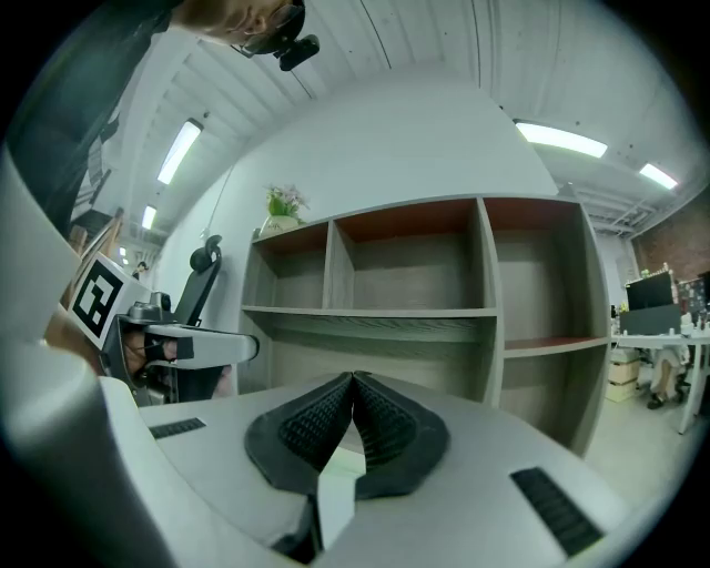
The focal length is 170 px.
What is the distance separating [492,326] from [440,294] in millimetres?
149

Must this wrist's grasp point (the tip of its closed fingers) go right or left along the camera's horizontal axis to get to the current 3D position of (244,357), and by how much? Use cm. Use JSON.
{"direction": "left", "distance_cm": 10.1}

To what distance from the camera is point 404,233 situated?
16.15 inches

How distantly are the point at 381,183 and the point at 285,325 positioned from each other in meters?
0.562

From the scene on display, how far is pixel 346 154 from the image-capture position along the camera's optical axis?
1.942ft

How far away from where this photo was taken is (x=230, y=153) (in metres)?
1.297

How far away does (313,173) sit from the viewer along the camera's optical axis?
64.0cm

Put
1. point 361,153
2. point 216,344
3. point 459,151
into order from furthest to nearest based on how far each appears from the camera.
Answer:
1. point 361,153
2. point 459,151
3. point 216,344

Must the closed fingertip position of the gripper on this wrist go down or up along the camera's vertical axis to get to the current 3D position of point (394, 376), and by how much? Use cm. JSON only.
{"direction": "down", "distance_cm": 16.3}

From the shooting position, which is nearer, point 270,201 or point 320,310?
point 320,310

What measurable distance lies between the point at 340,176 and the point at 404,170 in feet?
0.798

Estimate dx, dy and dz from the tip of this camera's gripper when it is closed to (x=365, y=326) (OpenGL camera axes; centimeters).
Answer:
(3.1, -4.6, -30.1)

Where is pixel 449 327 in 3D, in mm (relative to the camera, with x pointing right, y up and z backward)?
(206, -90, -334)

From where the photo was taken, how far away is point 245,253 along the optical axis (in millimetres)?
708

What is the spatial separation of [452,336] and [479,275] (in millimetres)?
143

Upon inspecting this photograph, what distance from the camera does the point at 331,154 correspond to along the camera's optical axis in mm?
630

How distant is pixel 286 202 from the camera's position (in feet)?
1.527

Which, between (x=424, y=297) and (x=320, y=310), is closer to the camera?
(x=320, y=310)

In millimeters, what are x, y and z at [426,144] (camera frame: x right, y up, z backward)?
(252, 508, -465)

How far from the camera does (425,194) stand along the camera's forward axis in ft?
1.418

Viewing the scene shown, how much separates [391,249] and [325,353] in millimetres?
341

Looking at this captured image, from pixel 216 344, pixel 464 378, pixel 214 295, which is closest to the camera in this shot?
pixel 216 344

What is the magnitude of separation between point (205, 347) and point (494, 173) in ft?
2.359

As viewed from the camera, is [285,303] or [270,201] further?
[285,303]

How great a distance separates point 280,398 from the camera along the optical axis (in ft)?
0.207

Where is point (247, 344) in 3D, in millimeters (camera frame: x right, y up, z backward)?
(-106, -57, -143)

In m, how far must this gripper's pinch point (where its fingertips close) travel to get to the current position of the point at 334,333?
0.347
